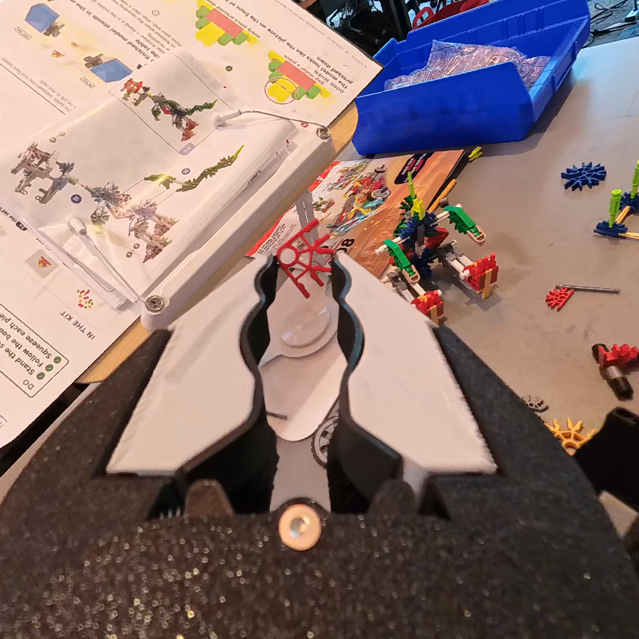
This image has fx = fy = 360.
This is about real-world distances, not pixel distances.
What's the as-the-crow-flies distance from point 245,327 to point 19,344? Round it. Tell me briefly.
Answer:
Straight line: 22 centimetres.
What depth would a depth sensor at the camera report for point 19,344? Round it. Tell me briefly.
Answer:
23 centimetres from the camera.
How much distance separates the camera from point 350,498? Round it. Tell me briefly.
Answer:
Its depth is about 28 centimetres.
